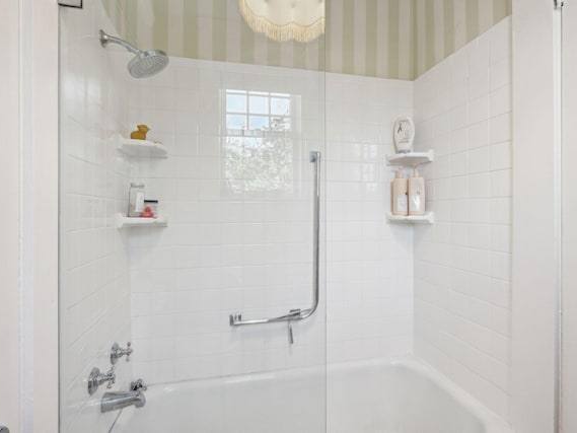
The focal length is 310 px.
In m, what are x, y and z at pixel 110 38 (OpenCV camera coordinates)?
(-0.61, -0.61, 1.06)

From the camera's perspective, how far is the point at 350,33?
66.2 inches

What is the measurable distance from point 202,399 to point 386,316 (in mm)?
1011

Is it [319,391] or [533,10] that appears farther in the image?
[319,391]

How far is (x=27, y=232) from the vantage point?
72 cm

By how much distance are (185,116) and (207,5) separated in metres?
0.43

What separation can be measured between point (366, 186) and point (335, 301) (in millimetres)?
643

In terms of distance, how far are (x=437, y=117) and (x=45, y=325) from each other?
171 cm

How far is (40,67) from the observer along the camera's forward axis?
0.74 meters

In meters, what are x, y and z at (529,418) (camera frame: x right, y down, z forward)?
(0.83, 0.70, 1.05)

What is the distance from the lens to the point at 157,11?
1178 mm

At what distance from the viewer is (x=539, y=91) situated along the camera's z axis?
1.00 metres

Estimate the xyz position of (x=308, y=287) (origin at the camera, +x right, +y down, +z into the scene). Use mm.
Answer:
(94, 325, 1410)

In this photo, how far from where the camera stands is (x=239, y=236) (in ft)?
4.16

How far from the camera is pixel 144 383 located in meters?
1.31

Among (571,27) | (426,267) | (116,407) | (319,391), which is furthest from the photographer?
(426,267)

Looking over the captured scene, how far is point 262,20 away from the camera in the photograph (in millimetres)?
1225

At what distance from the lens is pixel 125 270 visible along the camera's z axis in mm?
1266

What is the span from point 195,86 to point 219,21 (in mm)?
264

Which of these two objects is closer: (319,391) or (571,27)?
(571,27)

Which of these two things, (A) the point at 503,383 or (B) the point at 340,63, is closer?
(A) the point at 503,383

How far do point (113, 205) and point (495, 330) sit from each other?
1538mm

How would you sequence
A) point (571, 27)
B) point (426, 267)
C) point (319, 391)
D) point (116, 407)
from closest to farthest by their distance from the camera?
point (571, 27)
point (116, 407)
point (319, 391)
point (426, 267)
